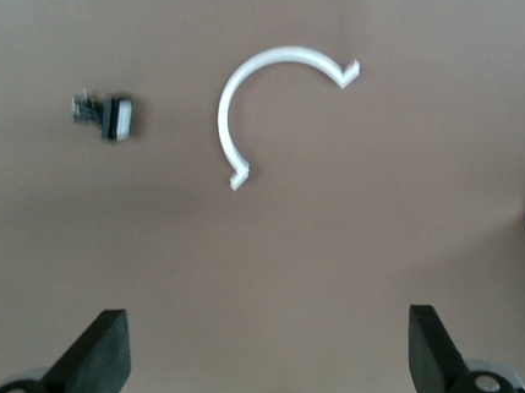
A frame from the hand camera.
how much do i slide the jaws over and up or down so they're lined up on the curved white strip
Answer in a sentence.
For a straight-on approach to the curved white strip, shift the end effector 13 mm right and 121 mm up.

